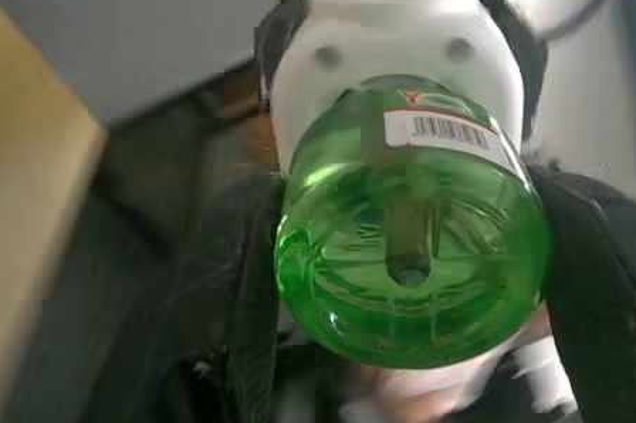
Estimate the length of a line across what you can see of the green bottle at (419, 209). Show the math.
Physical size ≈ 4.4 cm
Endpoints: (389, 365), (444, 89)
Size in pixels = sqrt((444 - 389)^2 + (365 - 89)^2) = 281 px
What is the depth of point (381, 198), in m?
0.076
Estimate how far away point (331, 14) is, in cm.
11.1
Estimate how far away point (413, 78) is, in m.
0.111
